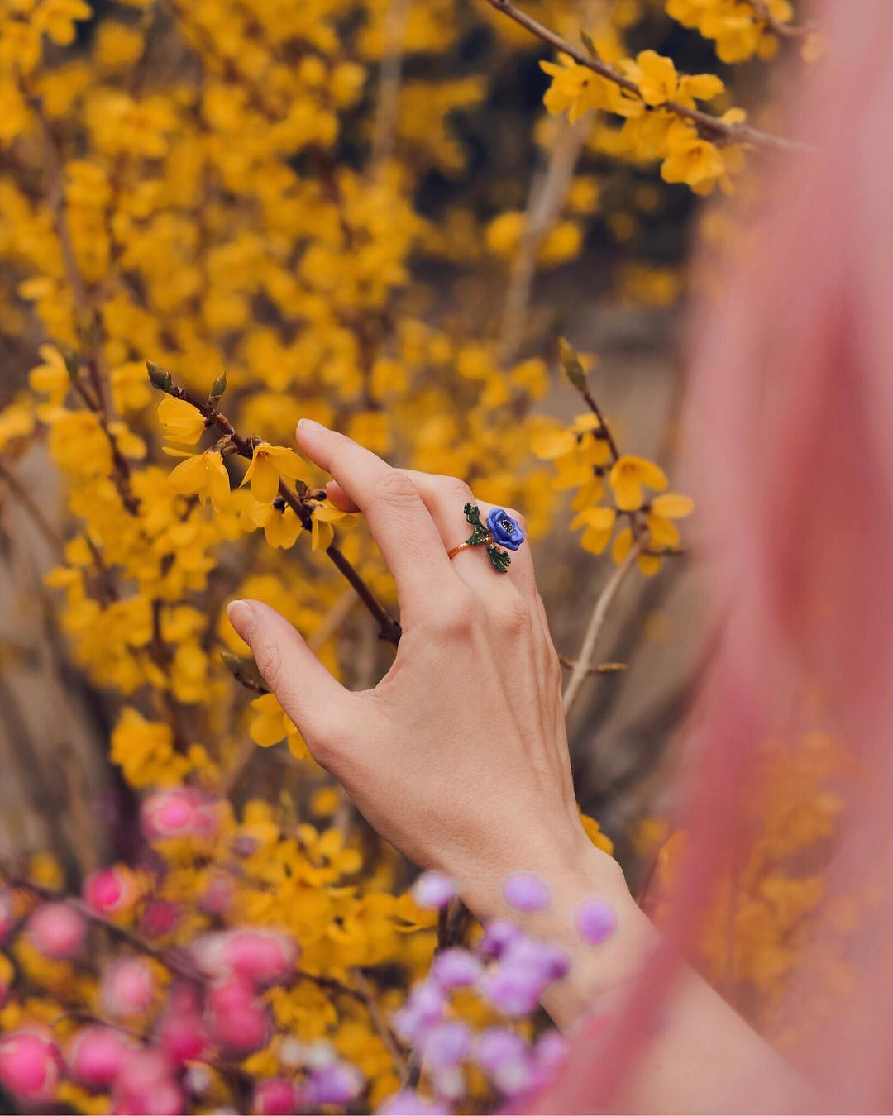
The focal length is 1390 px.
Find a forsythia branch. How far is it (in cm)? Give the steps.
Pixel: (293, 503)
Endpoints: (149, 360), (398, 641)
Apparent size = sqrt((398 - 149)**2 + (641 - 360)**2) = 375 px
Actual size ~ 12.7 cm
Distance from the camera = focal length * actual size / apparent size = 1390 * 12.7 / 375 = 47.1 cm
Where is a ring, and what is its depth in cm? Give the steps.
Pixel: (491, 536)
Endpoints: (463, 510), (516, 549)
Apparent size = sqrt((516 - 463)**2 + (549 - 510)**2) = 66 px
Actual size ~ 2.2 cm
Distance from the camera = focal length * actual size / apparent size = 1390 * 2.2 / 66 = 46.3 cm
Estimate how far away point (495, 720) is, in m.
0.439
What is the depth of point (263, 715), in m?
0.487
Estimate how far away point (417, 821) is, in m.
0.438
